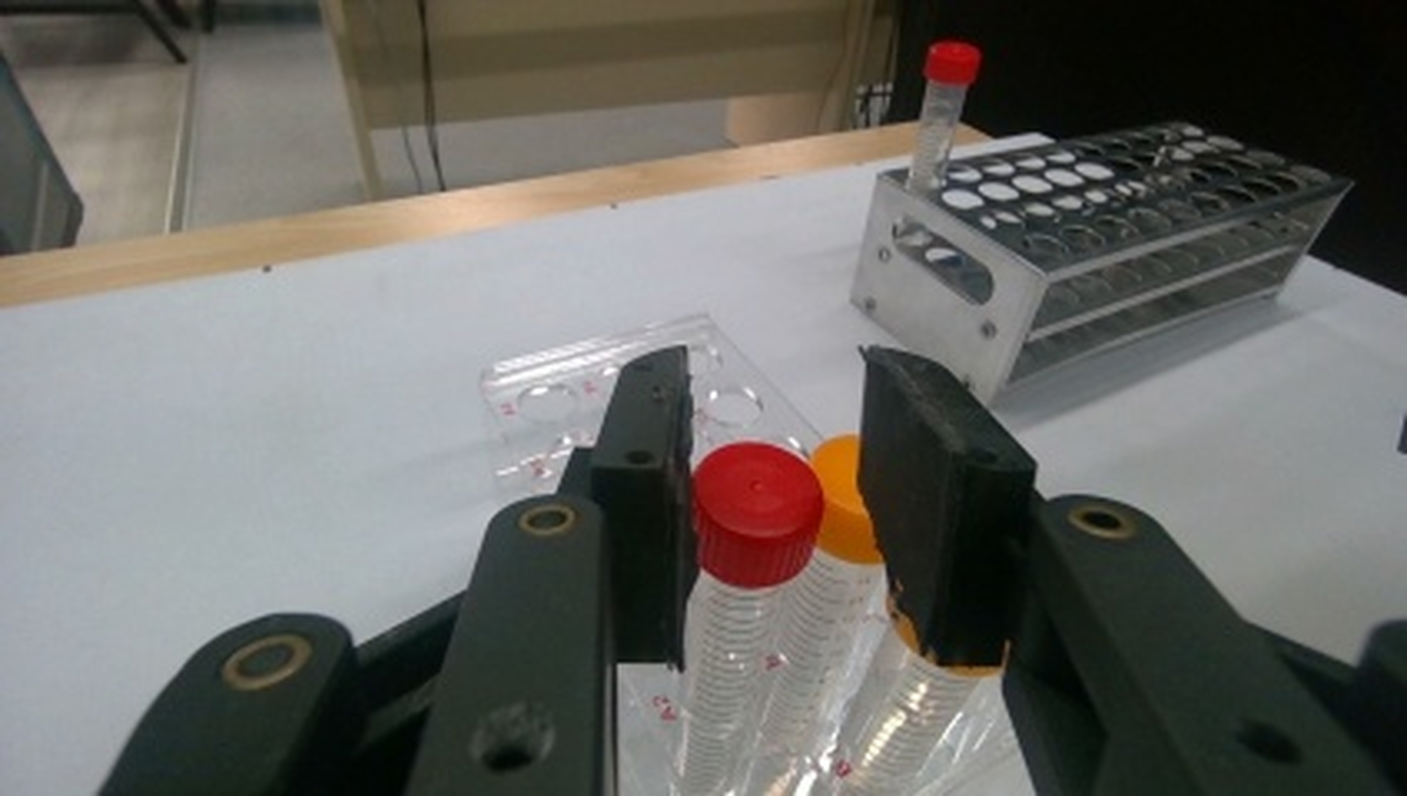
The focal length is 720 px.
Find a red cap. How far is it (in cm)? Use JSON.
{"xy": [754, 485], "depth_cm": 9.5}
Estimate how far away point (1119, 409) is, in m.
0.336
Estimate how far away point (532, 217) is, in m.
0.481
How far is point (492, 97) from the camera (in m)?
1.492
